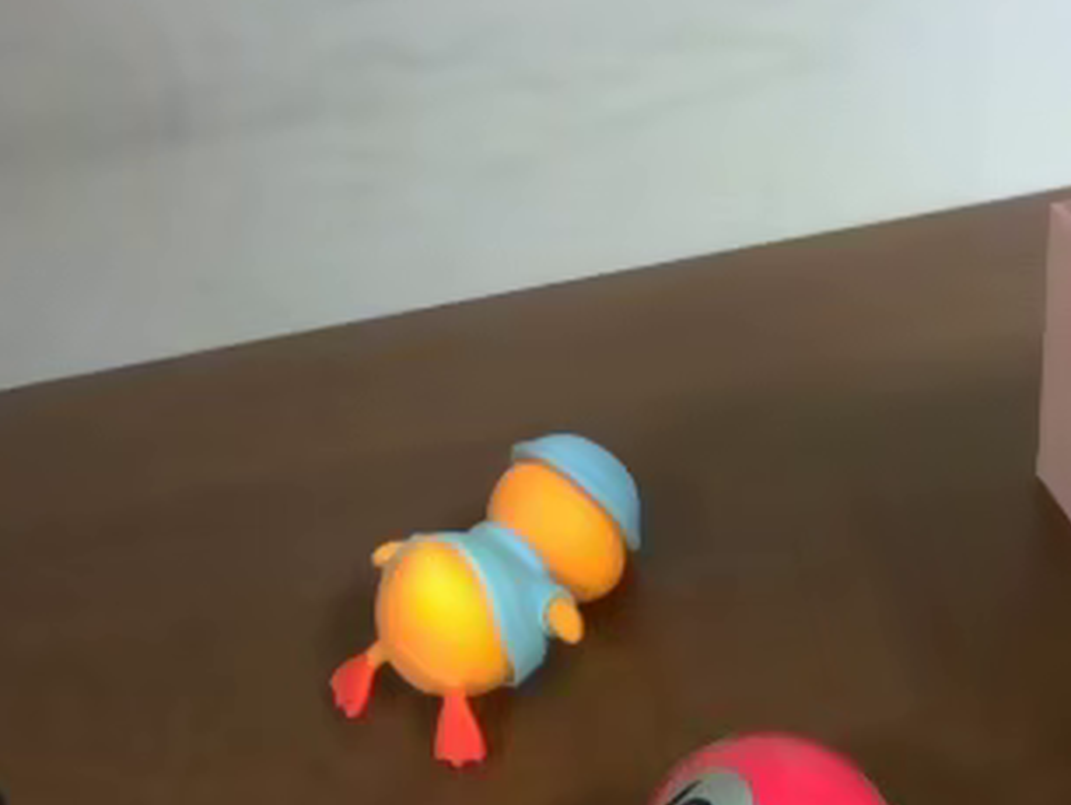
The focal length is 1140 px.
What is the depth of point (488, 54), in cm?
56.9
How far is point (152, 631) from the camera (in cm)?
42.0
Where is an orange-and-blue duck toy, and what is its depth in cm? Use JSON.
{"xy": [481, 589], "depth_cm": 33.5}
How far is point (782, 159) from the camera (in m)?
0.61
